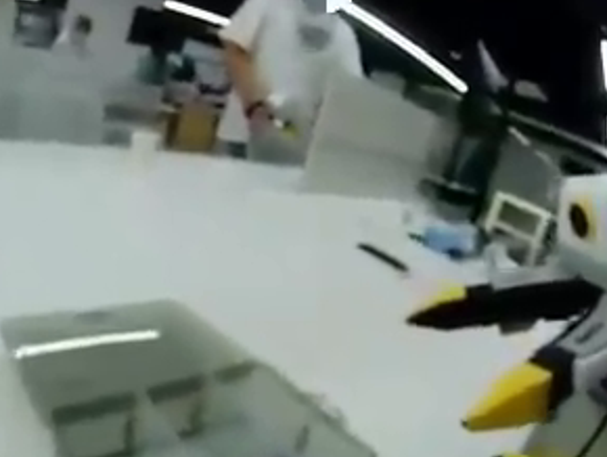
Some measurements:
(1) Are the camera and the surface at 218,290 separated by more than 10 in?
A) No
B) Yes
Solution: B) Yes
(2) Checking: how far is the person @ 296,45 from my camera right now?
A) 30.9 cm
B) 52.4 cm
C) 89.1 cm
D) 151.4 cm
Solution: D) 151.4 cm
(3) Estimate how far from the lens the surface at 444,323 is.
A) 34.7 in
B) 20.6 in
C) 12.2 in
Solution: C) 12.2 in
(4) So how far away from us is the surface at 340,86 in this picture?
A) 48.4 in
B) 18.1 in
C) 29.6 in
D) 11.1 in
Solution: A) 48.4 in
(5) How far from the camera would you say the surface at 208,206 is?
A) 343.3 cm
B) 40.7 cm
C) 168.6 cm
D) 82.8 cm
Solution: D) 82.8 cm
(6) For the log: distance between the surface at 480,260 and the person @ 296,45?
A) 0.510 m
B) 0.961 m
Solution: B) 0.961 m
